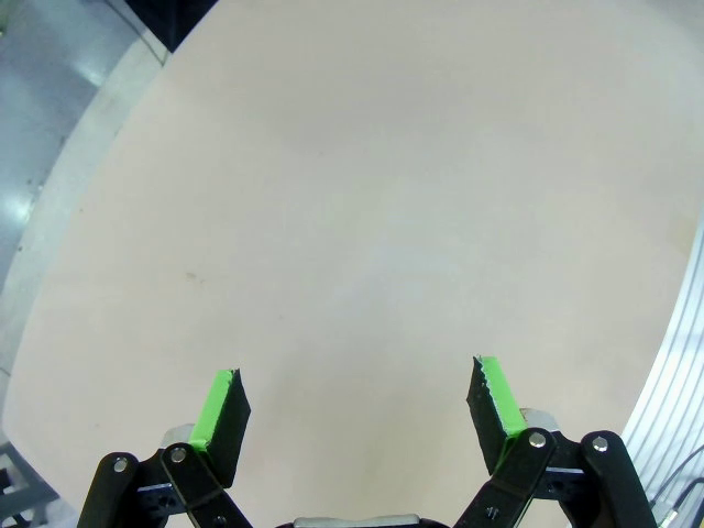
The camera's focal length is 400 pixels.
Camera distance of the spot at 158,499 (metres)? About 0.084 m.
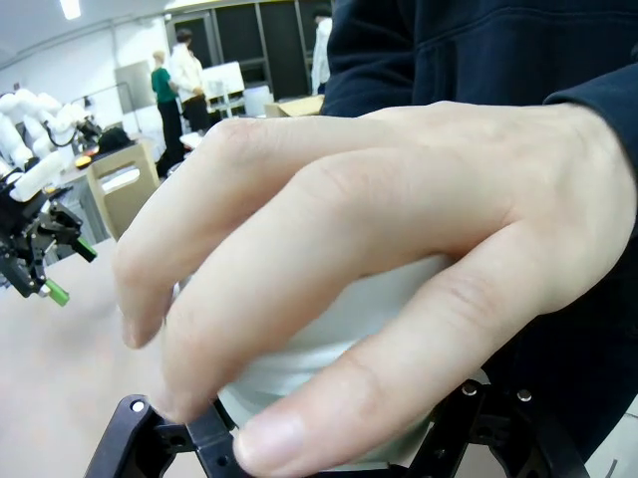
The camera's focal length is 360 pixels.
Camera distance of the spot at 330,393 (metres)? About 0.066 m.
